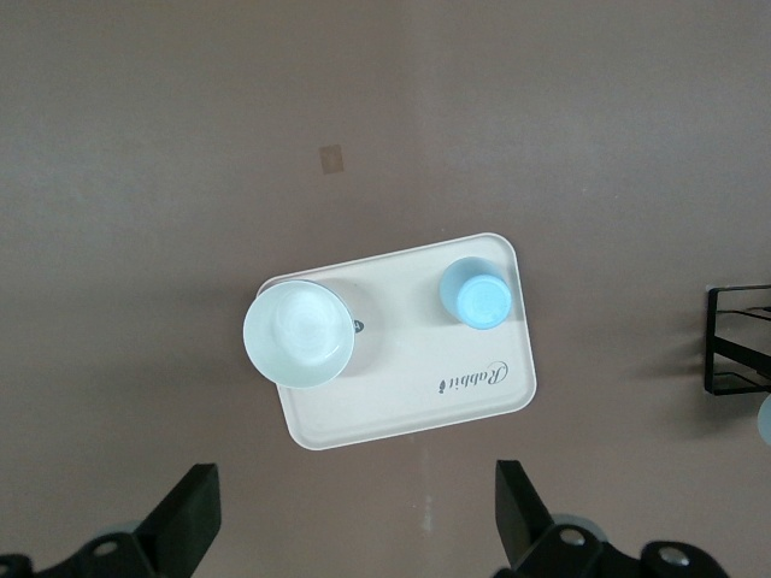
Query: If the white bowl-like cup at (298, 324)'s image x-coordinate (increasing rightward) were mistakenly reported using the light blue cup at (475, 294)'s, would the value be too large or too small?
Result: Too large
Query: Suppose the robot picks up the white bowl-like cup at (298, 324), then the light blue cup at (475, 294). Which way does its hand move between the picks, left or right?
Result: Right
